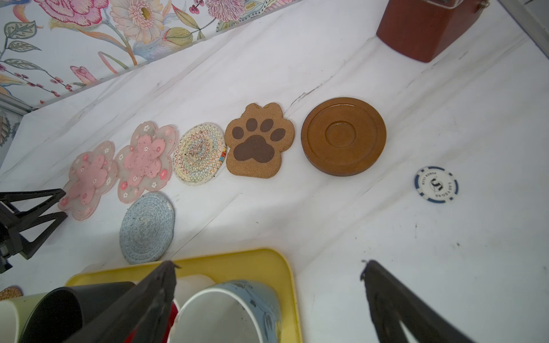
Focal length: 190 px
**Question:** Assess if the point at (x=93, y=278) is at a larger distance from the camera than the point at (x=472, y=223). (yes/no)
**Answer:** yes

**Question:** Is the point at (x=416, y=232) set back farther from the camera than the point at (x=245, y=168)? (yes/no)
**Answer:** no

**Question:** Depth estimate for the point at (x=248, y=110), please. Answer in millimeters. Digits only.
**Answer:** 329

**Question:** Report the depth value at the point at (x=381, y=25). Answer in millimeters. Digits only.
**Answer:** 294

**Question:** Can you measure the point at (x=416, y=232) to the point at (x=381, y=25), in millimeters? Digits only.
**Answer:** 281

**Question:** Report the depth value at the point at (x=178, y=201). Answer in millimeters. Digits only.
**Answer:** 317

